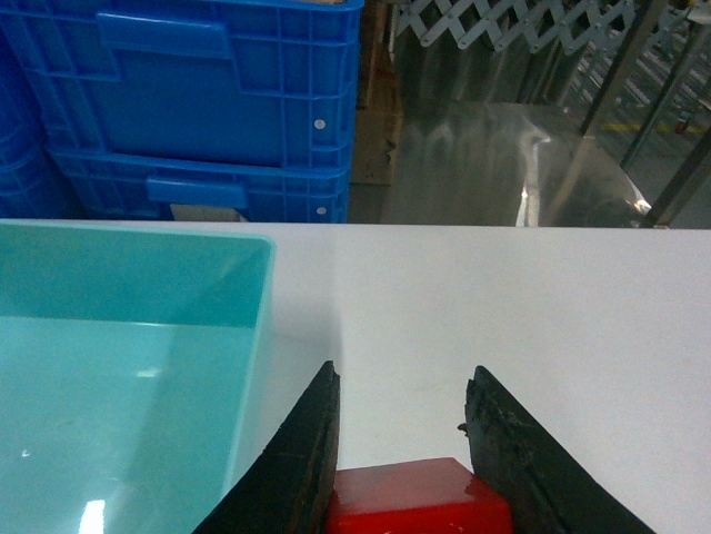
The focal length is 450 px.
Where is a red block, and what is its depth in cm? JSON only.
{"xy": [416, 497], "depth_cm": 7.8}
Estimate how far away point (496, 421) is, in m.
0.080
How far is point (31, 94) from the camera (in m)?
0.443
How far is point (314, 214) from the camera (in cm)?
52.1
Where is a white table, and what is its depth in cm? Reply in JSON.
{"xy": [532, 323], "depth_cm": 42.3}
